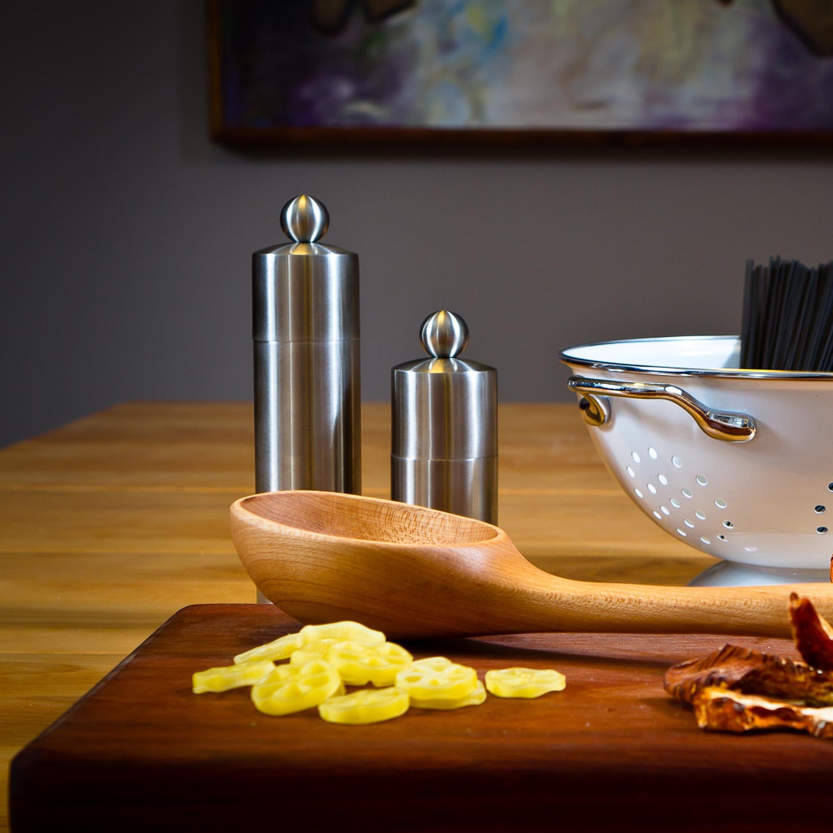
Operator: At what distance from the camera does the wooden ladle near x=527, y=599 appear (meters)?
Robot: 0.703 m.
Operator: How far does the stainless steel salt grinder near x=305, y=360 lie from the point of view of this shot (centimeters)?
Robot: 81.1 cm.
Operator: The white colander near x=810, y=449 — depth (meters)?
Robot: 0.766 m.
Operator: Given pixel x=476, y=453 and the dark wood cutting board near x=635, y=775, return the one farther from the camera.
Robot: Pixel x=476, y=453.
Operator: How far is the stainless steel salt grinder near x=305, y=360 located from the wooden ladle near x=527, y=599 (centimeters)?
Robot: 18.0 cm.
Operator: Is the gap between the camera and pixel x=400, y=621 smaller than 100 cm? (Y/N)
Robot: Y.
